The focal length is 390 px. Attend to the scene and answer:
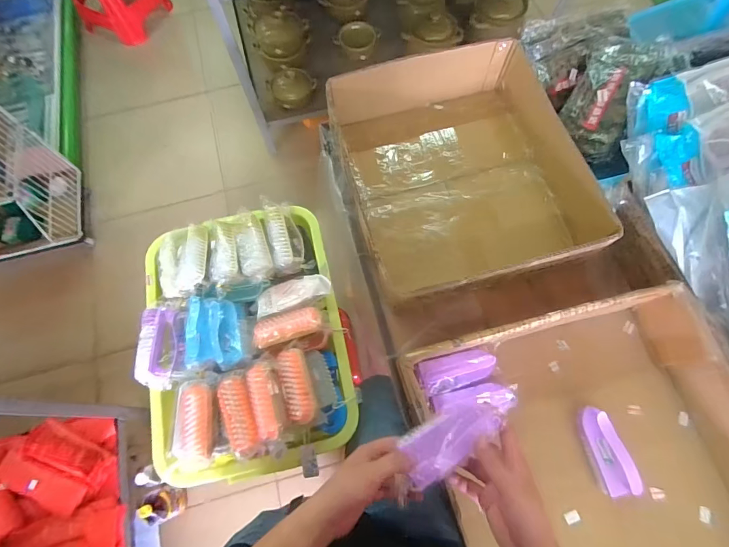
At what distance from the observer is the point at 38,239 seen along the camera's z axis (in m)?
1.571

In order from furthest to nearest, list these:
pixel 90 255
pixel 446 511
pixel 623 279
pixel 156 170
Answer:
pixel 156 170, pixel 90 255, pixel 623 279, pixel 446 511

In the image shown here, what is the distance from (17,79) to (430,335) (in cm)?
213.6

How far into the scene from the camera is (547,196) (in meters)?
0.829

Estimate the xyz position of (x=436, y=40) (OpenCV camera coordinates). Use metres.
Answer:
(0.301, -0.967, 1.600)

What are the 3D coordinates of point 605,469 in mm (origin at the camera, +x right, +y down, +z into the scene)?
(398, 323, 637)

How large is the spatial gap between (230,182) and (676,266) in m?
1.655

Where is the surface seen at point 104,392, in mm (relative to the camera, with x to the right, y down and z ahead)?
(-971, 443, 1439)

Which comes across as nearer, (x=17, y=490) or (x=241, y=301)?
(x=241, y=301)

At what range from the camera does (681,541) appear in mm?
638

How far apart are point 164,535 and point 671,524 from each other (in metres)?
1.390

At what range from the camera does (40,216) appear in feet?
4.708

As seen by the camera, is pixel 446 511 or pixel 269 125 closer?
pixel 446 511

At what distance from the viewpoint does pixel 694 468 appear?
668 millimetres

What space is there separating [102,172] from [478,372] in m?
1.822

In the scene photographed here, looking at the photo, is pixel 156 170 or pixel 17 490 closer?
pixel 17 490

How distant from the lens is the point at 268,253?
2.499 ft

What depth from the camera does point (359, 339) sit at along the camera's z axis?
1.464 metres

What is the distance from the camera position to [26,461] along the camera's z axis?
3.754 ft

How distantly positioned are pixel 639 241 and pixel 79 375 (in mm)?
1764

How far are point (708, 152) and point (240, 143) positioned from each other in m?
1.622

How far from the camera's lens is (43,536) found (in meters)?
1.080

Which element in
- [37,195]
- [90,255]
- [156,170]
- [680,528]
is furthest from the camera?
[156,170]
